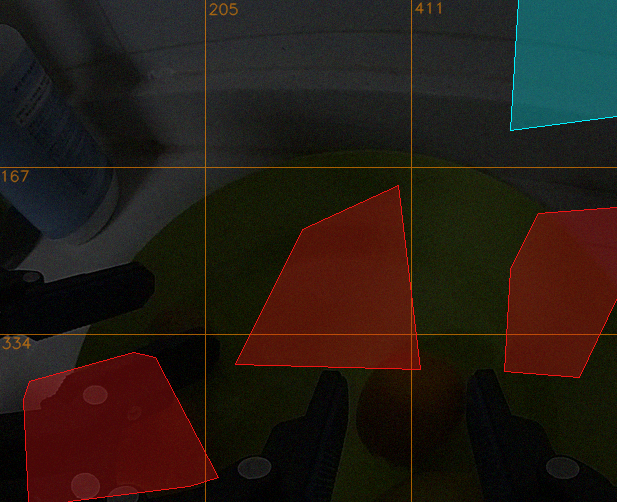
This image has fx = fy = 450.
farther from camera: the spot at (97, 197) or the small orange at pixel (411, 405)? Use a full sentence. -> Of the spot at (97, 197) and the small orange at pixel (411, 405), the one sitting further away is the spot at (97, 197).
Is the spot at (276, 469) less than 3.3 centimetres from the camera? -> No.
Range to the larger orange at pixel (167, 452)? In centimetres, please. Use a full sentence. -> From where the picture was taken, the larger orange at pixel (167, 452) is about 13.1 centimetres away.
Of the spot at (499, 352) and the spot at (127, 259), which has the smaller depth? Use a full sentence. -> Between the spot at (499, 352) and the spot at (127, 259), the one that comes first in depth is the spot at (499, 352).
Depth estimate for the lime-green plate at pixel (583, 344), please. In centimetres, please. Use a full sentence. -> From the viewpoint of this photo, the lime-green plate at pixel (583, 344) is 12.3 centimetres away.
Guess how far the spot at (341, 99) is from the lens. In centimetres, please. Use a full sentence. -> The camera sees the spot at (341, 99) at a depth of 18.8 centimetres.
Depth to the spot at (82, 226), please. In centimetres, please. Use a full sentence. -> The spot at (82, 226) lies at roughly 23.4 centimetres from the camera.
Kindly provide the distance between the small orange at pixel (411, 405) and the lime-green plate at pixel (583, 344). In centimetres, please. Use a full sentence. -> Taking depth into account, the small orange at pixel (411, 405) and the lime-green plate at pixel (583, 344) are 6.7 centimetres apart.
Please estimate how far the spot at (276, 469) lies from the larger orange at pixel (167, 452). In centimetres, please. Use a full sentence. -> In the real scene, the spot at (276, 469) and the larger orange at pixel (167, 452) are separated by 6.9 centimetres, point to point.
